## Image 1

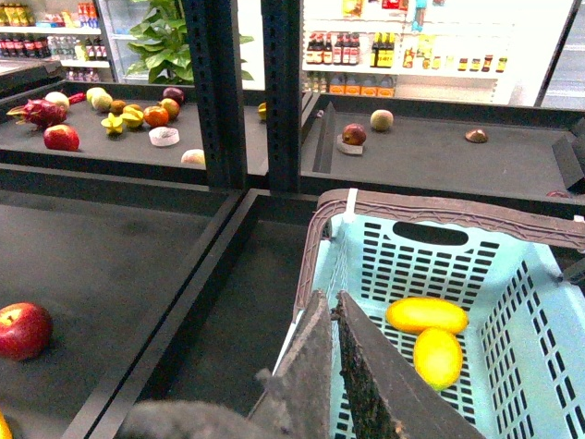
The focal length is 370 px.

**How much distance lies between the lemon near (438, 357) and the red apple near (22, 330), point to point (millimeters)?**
581 mm.

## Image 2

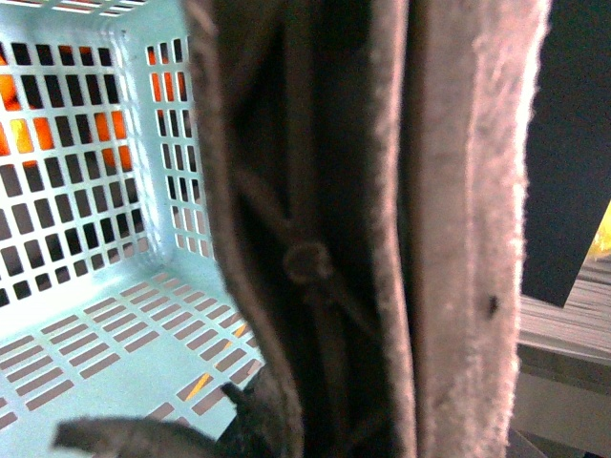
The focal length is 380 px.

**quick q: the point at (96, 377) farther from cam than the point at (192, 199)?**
No.

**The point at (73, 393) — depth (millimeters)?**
233 mm.

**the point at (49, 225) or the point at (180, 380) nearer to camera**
The point at (180, 380).

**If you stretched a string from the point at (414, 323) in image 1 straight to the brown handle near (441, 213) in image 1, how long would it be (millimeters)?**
263 mm.

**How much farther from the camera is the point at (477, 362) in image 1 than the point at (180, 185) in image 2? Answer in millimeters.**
196 mm.

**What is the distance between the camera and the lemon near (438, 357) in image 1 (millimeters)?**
472 mm.

